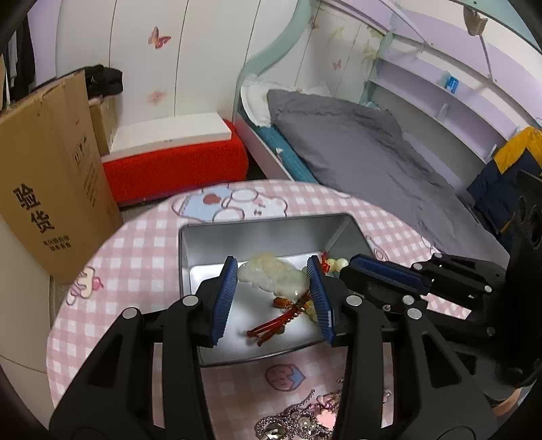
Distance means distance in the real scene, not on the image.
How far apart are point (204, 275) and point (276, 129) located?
0.946 meters

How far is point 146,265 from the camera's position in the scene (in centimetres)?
16.7

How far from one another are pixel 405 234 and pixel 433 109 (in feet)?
4.606

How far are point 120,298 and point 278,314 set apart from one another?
0.143 metres

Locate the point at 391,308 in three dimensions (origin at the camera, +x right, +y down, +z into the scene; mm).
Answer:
(64, 54, 90)

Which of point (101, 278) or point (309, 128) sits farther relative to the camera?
point (309, 128)

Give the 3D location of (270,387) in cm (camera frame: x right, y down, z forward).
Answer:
(-0.1, 14.0, 11.9)

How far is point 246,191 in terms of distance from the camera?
0.846 feet

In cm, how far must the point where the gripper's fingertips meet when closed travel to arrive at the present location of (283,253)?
6.9

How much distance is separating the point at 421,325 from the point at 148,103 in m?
1.296

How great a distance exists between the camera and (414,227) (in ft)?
2.057

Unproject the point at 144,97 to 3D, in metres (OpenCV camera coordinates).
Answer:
(-0.702, -0.605, 0.875)

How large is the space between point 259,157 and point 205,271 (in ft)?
2.930

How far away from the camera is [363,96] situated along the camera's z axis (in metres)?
1.529

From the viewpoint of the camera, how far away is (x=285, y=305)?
0.530 feet

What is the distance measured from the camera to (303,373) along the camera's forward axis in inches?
5.16

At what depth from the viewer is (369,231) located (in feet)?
0.864

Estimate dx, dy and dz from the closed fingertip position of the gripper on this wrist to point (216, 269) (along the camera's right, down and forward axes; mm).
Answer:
(-51, 21, 51)

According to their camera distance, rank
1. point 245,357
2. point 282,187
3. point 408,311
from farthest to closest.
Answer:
point 282,187 > point 245,357 > point 408,311

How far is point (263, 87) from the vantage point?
1.084 metres

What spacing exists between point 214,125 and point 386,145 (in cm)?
96.1

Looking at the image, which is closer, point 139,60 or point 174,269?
point 174,269

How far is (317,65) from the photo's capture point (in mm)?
1177

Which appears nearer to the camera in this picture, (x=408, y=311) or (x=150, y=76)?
(x=408, y=311)

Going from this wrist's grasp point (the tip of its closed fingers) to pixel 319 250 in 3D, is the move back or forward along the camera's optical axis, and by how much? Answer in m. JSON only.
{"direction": "forward", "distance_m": 0.081}

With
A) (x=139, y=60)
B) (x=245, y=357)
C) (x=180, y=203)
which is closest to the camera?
(x=245, y=357)

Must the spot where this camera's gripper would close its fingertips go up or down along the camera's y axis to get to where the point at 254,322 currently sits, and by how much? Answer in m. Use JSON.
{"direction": "down", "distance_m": 0.059}
